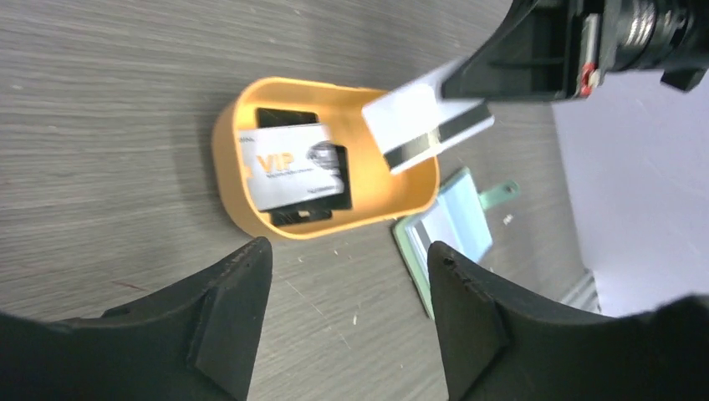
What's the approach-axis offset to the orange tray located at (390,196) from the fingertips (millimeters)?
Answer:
Something like 138 millimeters.
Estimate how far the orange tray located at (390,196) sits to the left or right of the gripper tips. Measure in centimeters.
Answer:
3.6 centimeters right to line up with the orange tray located at (390,196).
